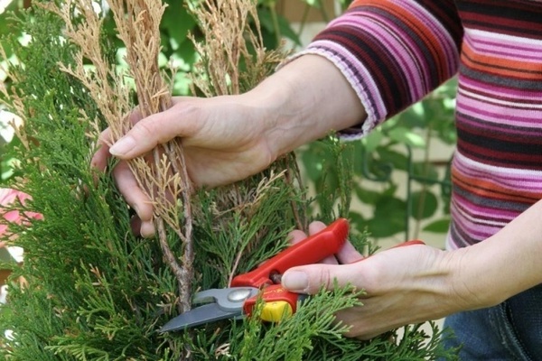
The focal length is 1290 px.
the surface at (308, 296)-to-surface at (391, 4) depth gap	0.171 m
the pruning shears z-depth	0.940 m
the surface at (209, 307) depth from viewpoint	0.922 m
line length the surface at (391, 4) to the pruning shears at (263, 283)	0.292 m
